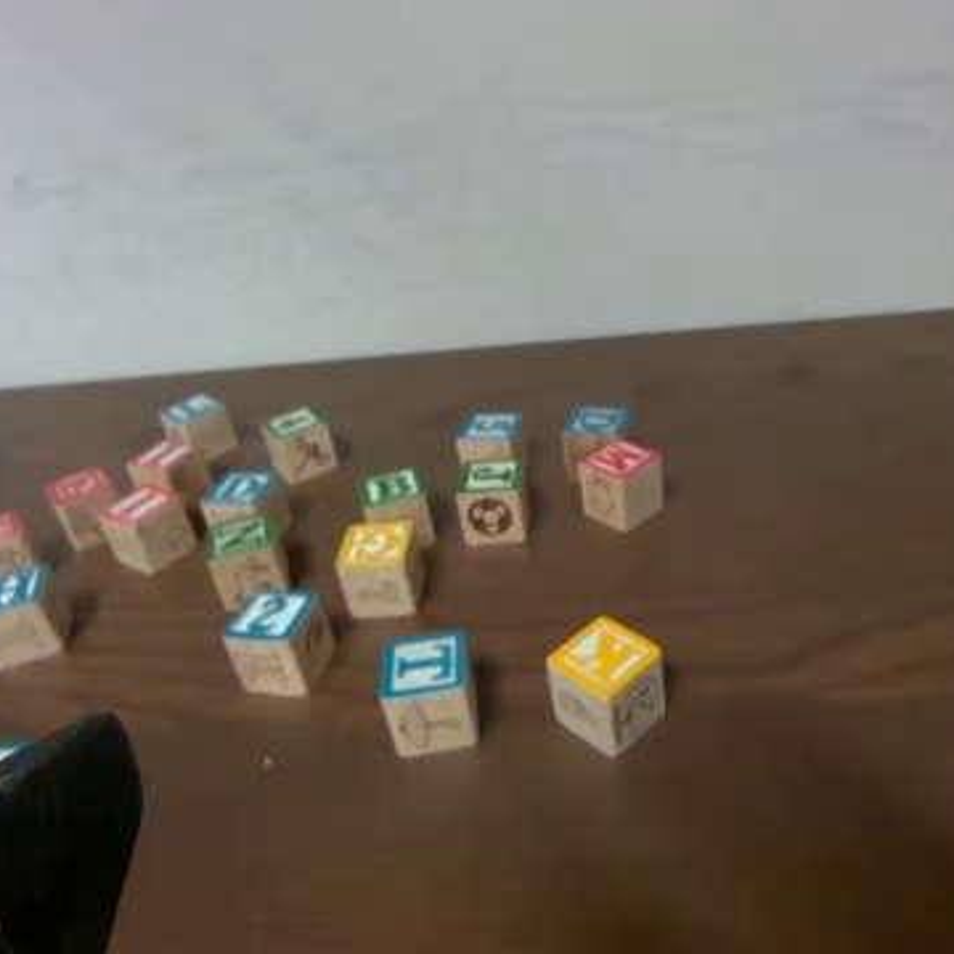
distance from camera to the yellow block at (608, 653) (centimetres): 30.1
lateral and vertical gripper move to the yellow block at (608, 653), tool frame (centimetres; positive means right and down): [1.7, 11.1]
